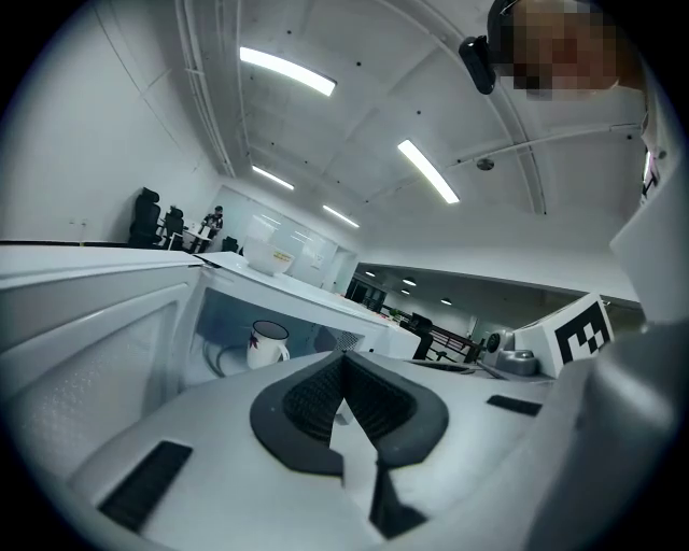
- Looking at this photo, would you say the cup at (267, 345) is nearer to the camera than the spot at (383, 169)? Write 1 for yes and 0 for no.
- 1
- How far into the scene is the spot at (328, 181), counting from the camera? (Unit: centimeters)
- 442.0 centimeters.
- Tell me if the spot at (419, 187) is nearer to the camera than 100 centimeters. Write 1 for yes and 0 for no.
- 0
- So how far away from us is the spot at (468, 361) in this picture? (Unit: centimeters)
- 206.9 centimeters.
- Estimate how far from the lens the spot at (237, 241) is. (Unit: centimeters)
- 435.3 centimeters.
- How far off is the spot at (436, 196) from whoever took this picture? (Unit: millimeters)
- 3168 millimeters.
